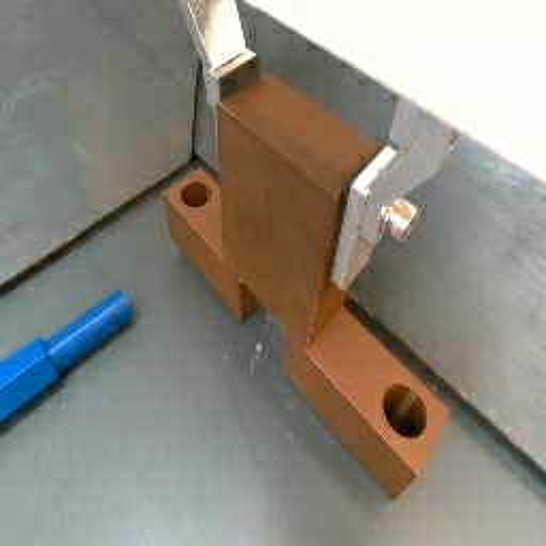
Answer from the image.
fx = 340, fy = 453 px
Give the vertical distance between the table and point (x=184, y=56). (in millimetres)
Its height is 53 millimeters.

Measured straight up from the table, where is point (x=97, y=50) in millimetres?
Its height is 71 millimeters.

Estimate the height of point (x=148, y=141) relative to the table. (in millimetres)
It's 26 millimeters up.

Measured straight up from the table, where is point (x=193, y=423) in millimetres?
It's 0 millimeters up.

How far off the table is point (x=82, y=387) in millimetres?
It's 0 millimeters up.

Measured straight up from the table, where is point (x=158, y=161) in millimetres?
Its height is 15 millimeters.

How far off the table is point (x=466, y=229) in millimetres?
It's 50 millimeters up.

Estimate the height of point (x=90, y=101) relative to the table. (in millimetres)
It's 53 millimeters up.

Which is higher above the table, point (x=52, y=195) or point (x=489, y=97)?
It's point (x=489, y=97).

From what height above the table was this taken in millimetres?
It's 170 millimeters up.

